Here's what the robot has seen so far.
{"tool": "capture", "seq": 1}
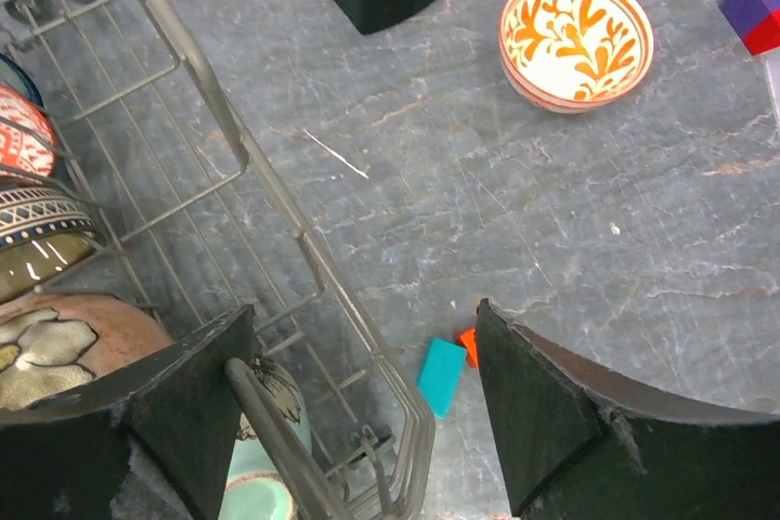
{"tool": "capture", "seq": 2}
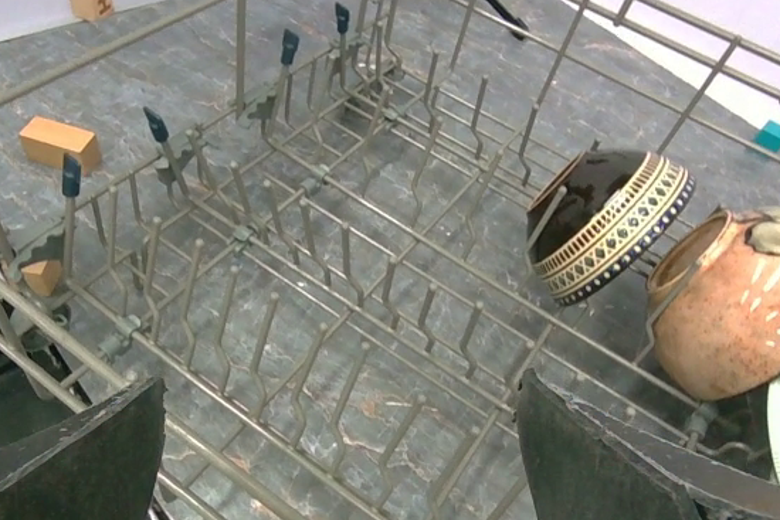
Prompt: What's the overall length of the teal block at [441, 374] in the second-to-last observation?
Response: Roughly 4.5 centimeters

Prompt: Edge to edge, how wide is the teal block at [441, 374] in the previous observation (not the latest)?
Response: Roughly 2.7 centimeters

